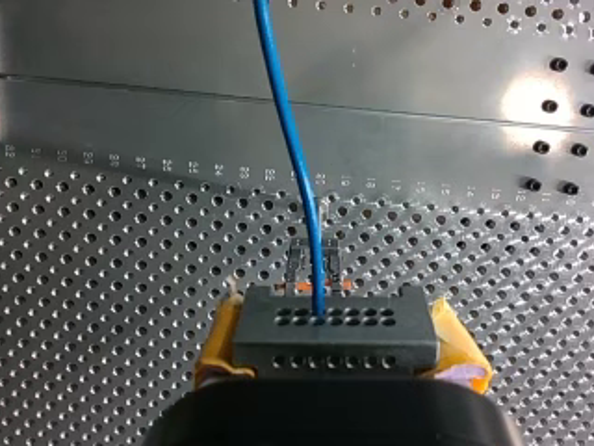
In this picture, how far from the camera is point column 544, row 248 (centimetres)? Answer: 44.8 cm
From this vantage point, how far off is point column 106, row 67 (centimetres)? Answer: 42.4 cm
Let me know the depth of point column 442, row 110. In centimetres, please. Answer: 42.1 cm
Not the pixel distance, the real one: how far is point column 355, row 173 from point column 544, row 248 (centimetres)? Answer: 16.8 cm
